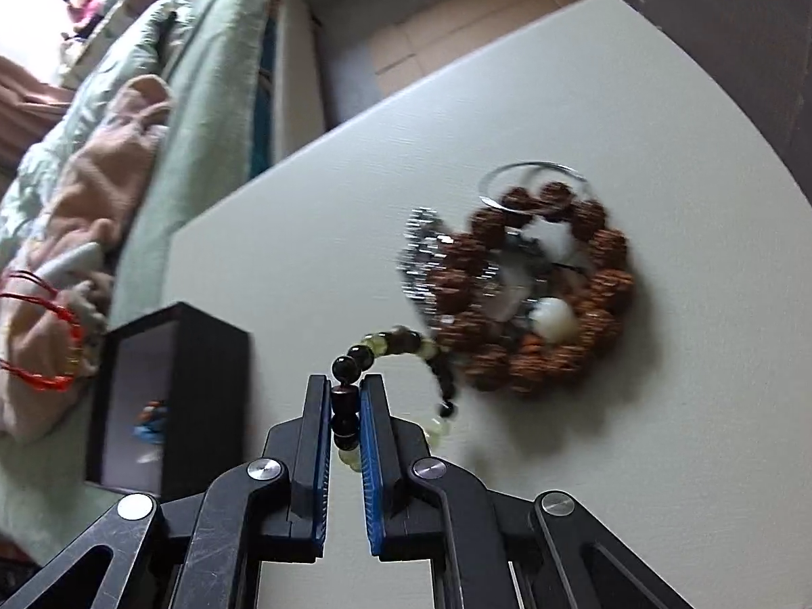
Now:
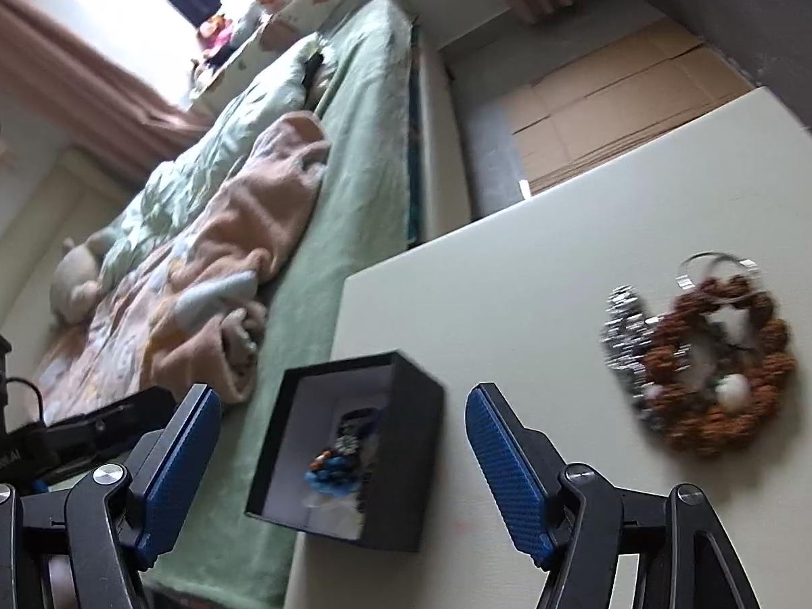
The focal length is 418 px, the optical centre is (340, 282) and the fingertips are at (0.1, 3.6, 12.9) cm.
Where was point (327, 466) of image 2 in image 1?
[154, 425]
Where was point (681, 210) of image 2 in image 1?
[491, 121]
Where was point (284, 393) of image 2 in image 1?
[105, 358]
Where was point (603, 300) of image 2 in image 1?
[402, 224]
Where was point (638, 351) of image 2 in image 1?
[428, 277]
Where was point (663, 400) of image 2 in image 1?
[453, 332]
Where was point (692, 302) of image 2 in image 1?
[490, 217]
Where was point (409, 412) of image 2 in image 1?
[202, 363]
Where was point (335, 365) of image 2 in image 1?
[140, 324]
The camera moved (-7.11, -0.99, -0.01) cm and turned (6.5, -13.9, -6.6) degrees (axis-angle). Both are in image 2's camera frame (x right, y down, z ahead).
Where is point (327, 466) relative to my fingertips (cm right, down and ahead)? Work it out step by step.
Match in image 1: (154, 425)
Lens distortion: too large to triangulate
Depth by eye: about 26.0 cm
Right of the camera: about -0.9 cm
Down from the camera: about 12.3 cm
From the fingertips = (right, down, depth) - fingertips = (-0.9, 12.3, 26.0) - (0.1, 3.6, 12.9) = (-1.0, 8.7, 13.1) cm
Is that point where the fingertips would close? no
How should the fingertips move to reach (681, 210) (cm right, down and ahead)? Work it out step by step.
Match in image 1: (491, 121)
Lens distortion: too large to triangulate
Depth by eye: about 20.1 cm
Right of the camera: about 22.2 cm
Down from the camera: about -4.7 cm
From the fingertips = (right, down, depth) - fingertips = (22.2, -4.7, 20.1) - (0.1, 3.6, 12.9) = (22.1, -8.3, 7.2) cm
Is that point where the fingertips would close? no
